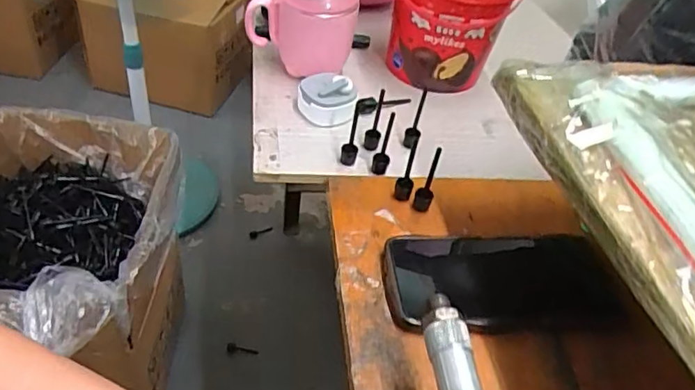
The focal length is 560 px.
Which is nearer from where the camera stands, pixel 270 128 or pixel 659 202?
pixel 659 202

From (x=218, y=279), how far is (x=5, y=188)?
0.53 metres

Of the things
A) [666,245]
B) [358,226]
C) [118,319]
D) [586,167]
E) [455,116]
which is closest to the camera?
[666,245]

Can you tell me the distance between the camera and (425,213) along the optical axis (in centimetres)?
46.2

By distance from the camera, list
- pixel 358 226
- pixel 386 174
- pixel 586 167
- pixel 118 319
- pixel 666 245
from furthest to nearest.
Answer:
pixel 118 319
pixel 386 174
pixel 358 226
pixel 586 167
pixel 666 245

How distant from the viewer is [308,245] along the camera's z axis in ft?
4.36

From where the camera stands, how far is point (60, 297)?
640 mm

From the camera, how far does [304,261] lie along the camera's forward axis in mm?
1288

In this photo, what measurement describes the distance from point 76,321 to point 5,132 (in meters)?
0.46

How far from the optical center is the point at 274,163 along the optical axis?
0.49m

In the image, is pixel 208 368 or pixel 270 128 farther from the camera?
pixel 208 368

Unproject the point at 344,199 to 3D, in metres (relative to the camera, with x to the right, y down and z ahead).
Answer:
(-0.003, 0.004, 0.470)

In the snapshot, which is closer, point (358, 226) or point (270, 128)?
point (358, 226)

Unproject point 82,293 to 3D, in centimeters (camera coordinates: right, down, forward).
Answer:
(-32.0, 12.0, 65.8)

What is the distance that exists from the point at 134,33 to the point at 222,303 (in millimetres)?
600

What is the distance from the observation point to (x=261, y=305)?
1198 millimetres

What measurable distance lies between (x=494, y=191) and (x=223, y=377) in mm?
811

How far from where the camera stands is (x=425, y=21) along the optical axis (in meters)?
0.55

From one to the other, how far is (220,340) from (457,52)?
0.83m

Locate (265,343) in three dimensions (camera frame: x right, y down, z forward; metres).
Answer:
(-0.167, 0.302, 1.127)

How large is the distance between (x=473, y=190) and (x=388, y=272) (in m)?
0.13

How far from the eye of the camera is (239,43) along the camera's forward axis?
156.2 centimetres

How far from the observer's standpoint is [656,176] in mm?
296
